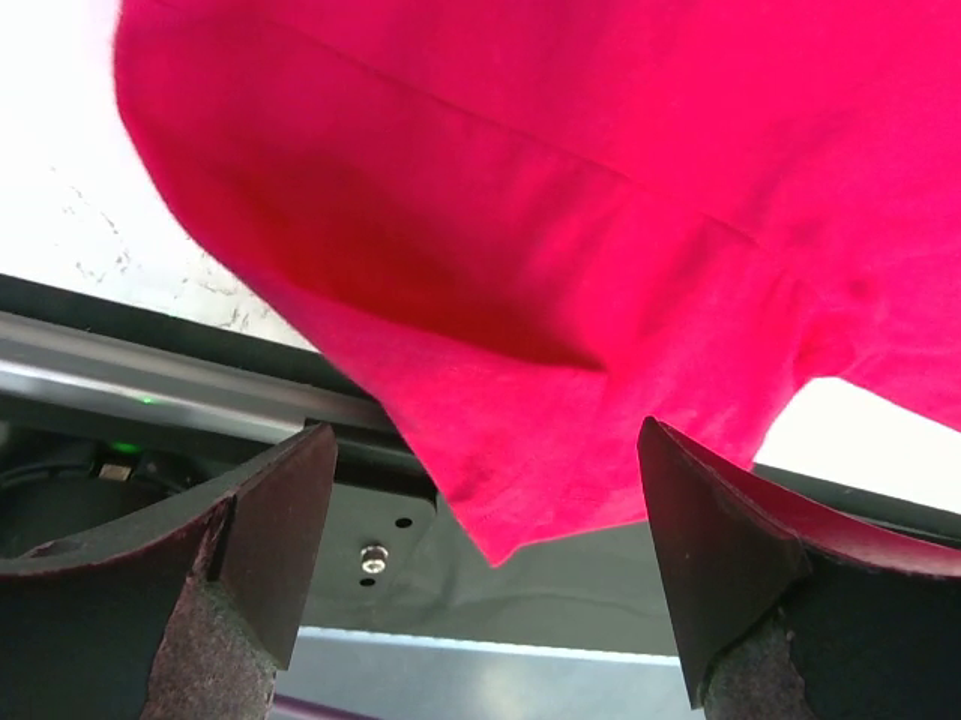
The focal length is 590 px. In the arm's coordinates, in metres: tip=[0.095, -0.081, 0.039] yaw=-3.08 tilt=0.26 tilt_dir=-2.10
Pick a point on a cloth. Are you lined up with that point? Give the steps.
Cloth: at (559, 224)
Where the gripper would land: (472, 382)
Gap right in the picture ≈ 0.025 m
Gap up in the picture ≈ 0.042 m
Picture right, in the arm's axes = (cos(yaw), sin(yaw)) = (cos(-3.08), sin(-3.08)) = (-0.998, -0.062)
Picture up, in the arm's axes = (-sin(yaw), cos(yaw)) = (0.062, -0.998)
Move = gap right × picture right + gap up × picture up = 0.025 × (-0.998, -0.062) + 0.042 × (0.062, -0.998) = (-0.022, -0.043) m
Goal = tip + move = (0.095, -0.081) + (-0.022, -0.043) = (0.073, -0.124) m
Distance to move = √((-0.022)² + (-0.043)²) = 0.048 m
Lined up (within 0.02 m)? 0.048 ≥ 0.02, so no
